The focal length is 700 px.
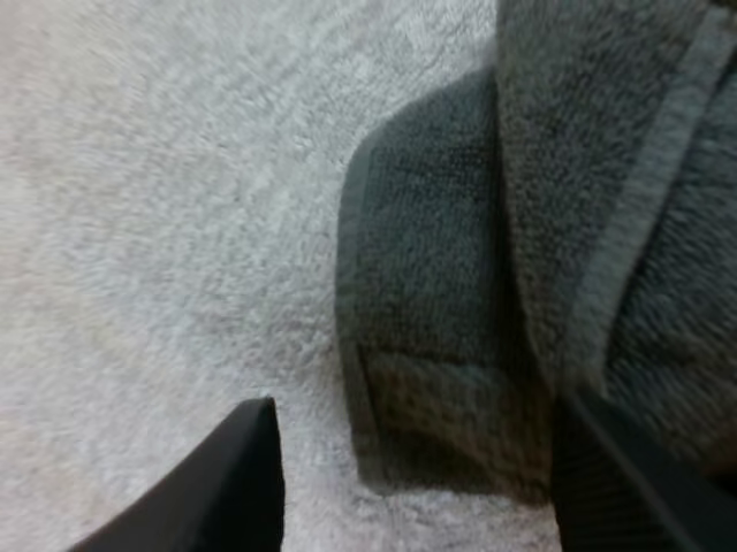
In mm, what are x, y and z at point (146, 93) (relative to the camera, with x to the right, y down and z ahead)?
(-75, -63, 229)

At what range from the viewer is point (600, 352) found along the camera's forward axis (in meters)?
0.108

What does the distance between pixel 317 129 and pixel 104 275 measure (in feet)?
0.277

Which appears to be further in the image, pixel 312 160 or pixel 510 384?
pixel 312 160

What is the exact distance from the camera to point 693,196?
0.348ft

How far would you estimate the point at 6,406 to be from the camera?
0.768 ft

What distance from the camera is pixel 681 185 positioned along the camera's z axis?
107 millimetres

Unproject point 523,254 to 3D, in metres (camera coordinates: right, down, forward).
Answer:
(0.025, -0.005, 0.118)

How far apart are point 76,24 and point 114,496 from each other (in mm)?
157

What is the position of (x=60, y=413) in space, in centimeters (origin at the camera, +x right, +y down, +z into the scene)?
(-10.3, 4.1, 23.0)

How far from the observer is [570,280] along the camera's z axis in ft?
0.367

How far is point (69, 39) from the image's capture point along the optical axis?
237 mm

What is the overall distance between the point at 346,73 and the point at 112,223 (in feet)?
0.296

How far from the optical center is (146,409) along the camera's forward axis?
224mm

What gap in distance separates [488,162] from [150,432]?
0.485ft

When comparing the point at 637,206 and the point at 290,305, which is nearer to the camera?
the point at 637,206

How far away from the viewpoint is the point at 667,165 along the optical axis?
0.107 m

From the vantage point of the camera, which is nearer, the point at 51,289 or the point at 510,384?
the point at 510,384

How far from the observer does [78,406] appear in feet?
0.751

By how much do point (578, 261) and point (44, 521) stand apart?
0.200 m
